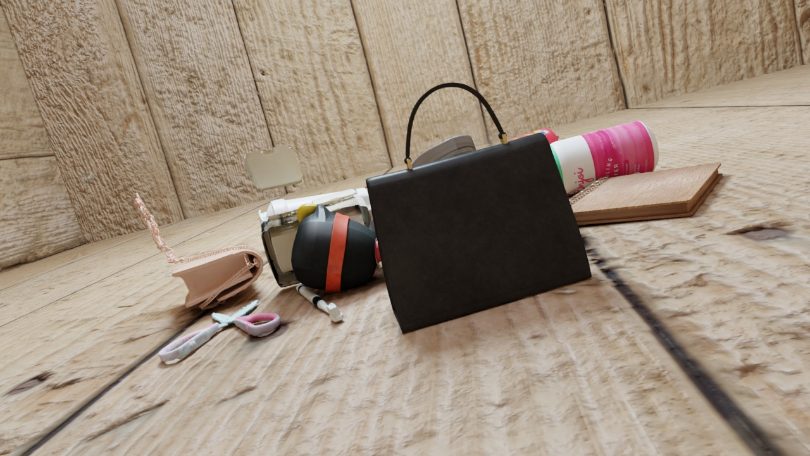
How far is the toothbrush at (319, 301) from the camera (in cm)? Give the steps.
Edge pixels: (299, 284), (342, 320)
Physical span across the view ≈ 6.4 cm
Span in the image = √((342 − 299)² + (320 − 284)²) = 56 px
Focal length ≈ 580 px
Distance = focal length × physical span / span in the image = 580 × 6.4 / 56 = 66.3 cm
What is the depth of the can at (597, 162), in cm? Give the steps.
Edge pixels: (557, 168), (655, 140)
Physical span across the view ≈ 16.2 cm
Span in the image = √((655 − 557)² + (168 − 140)²) = 102 px
Distance = focal length × physical span / span in the image = 580 × 16.2 / 102 = 92.1 cm
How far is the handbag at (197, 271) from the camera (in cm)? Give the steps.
Edge pixels: (134, 201), (263, 262)
Physical span across the view ≈ 19.8 cm
Span in the image = √((263 − 134)² + (262 − 201)²) = 143 px
Distance = focal length × physical span / span in the image = 580 × 19.8 / 143 = 80.3 cm
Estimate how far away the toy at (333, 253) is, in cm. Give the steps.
Edge pixels: (324, 205), (325, 290)
Physical span across the view ≈ 10.2 cm
Span in the image = √((325 − 324)² + (290 − 205)²) = 85 px
Distance = focal length × physical span / span in the image = 580 × 10.2 / 85 = 69.6 cm
